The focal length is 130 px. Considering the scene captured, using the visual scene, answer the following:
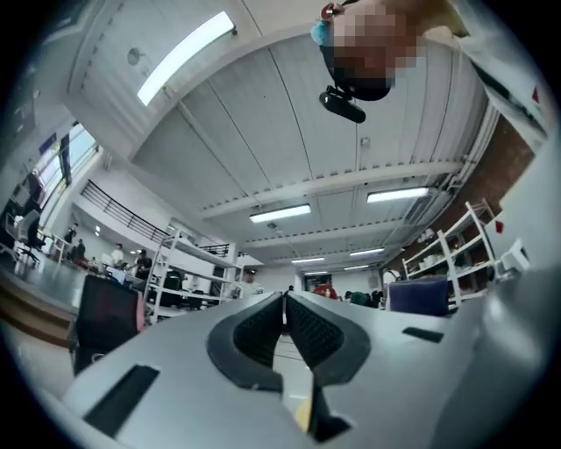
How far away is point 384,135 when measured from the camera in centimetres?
135.1

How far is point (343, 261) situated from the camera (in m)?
5.729

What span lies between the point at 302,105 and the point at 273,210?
1.702 metres

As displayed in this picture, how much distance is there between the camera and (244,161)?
6.142 ft

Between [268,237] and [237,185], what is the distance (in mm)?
2144

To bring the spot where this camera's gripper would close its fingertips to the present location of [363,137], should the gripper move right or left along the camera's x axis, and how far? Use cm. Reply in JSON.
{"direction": "right", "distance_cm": 110.3}

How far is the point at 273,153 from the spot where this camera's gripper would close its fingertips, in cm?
199.5

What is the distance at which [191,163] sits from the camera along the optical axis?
181.1 centimetres

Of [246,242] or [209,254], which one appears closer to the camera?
[209,254]

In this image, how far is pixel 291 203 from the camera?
106.76 inches

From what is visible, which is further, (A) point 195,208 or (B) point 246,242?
(B) point 246,242

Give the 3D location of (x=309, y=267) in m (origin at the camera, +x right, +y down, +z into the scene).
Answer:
(1.328, 1.991, 6.175)

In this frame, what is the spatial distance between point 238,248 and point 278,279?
2827 millimetres

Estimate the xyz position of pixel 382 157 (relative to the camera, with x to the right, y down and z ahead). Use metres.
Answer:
(1.584, -1.091, 1.650)

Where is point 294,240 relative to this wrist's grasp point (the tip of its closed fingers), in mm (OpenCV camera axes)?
(370, 391, 3855)

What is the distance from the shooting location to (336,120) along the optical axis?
1.309 m

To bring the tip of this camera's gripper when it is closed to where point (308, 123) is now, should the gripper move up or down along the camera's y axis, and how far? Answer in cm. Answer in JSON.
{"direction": "up", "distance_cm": 133.3}

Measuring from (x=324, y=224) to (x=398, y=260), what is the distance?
12.893ft

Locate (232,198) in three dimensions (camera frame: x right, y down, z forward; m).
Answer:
(-1.031, -0.571, 2.602)

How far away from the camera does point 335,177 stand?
2019 millimetres

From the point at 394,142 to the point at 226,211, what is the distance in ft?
10.672

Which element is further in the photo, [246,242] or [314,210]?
[246,242]

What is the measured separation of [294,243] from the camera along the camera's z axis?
14.396 feet

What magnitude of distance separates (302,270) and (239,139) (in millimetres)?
6128

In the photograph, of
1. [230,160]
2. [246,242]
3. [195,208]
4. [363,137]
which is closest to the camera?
[363,137]

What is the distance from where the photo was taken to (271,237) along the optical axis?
4097 millimetres

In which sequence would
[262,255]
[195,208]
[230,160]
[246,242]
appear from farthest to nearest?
[262,255]
[246,242]
[195,208]
[230,160]
